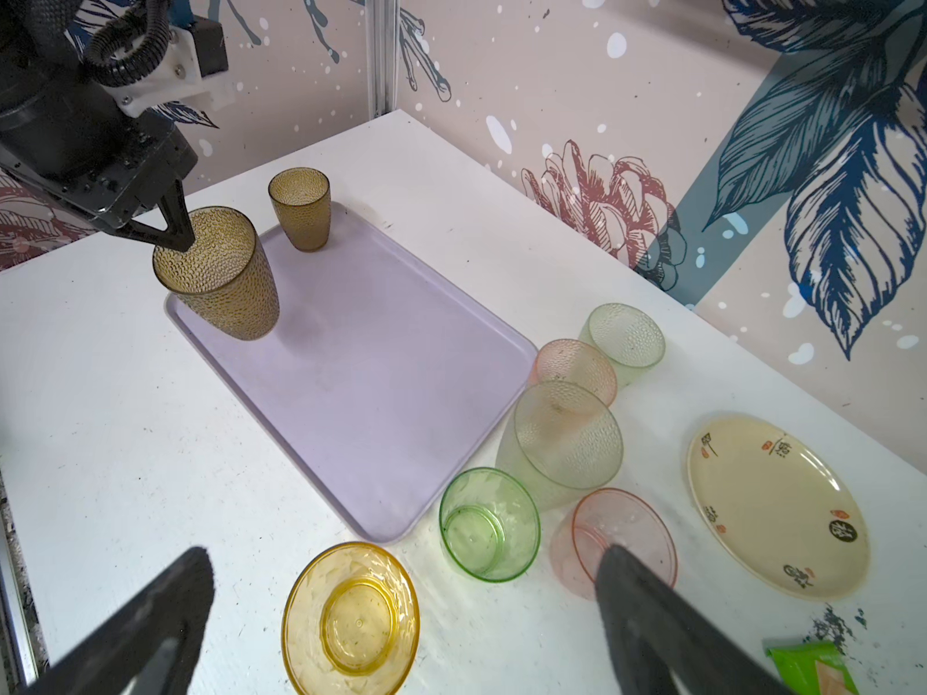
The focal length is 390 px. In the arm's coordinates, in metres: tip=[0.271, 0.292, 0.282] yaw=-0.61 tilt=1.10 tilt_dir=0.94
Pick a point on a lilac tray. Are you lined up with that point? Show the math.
Lilac tray: pixel (380, 372)
Going straight down, the gripper lands at: (391, 621)
Gap right in the image: about -0.015 m
Gap up in the image: about 0.213 m
Image right, in the arm's axes = (cos(yaw), sin(yaw)) = (cos(-0.61), sin(-0.61)) = (0.820, -0.573)
Image up, in the arm's axes = (-sin(yaw), cos(yaw)) = (0.573, 0.820)
Move = gap right * image right + gap up * image up = -0.015 * (0.820, -0.573) + 0.213 * (0.573, 0.820) = (0.110, 0.183) m
New position = tip + move = (0.271, 0.292) + (0.110, 0.183) = (0.381, 0.475) m
Distance to move = sqrt(0.110^2 + 0.183^2) = 0.214 m
Lined up (within 0.02 m)? 0.214 >= 0.02, so no
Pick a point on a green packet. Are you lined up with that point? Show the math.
Green packet: pixel (808, 668)
Going straight down, the gripper lands at: (391, 621)
Gap right in the image: about 0.315 m
Gap up in the image: about -0.031 m
Image right, in the arm's axes = (cos(yaw), sin(yaw)) = (cos(-0.61), sin(-0.61)) = (0.820, -0.573)
Image up, in the arm's axes = (-sin(yaw), cos(yaw)) = (0.573, 0.820)
Move = gap right * image right + gap up * image up = 0.315 * (0.820, -0.573) + (-0.031) * (0.573, 0.820) = (0.241, -0.206) m
New position = tip + move = (0.271, 0.292) + (0.241, -0.206) = (0.512, 0.086) m
Distance to move = sqrt(0.241^2 + (-0.206)^2) = 0.317 m
Lined up (within 0.02 m)? 0.317 >= 0.02, so no
